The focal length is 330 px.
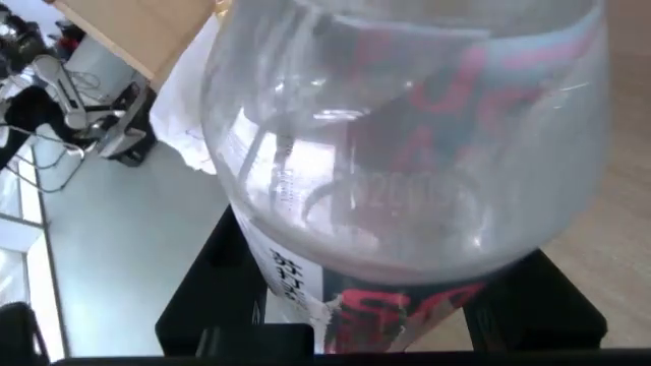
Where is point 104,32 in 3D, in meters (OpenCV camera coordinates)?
(-0.516, -0.355, 0.782)

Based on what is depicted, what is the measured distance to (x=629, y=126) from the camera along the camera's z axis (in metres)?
0.303

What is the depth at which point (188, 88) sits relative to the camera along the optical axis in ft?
1.863

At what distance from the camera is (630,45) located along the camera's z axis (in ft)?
1.099

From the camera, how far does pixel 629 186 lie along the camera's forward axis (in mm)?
282

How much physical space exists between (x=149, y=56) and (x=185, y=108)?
40.9cm

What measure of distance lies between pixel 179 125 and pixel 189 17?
1.497 feet

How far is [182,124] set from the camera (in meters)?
0.569

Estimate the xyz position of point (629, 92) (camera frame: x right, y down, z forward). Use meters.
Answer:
(0.290, -0.086, 0.316)

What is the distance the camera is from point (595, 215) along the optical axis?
0.285 metres

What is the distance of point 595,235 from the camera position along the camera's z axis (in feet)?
0.916

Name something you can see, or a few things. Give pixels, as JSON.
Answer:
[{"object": "water bottle", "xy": [408, 153]}]

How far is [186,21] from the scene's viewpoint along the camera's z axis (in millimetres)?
862
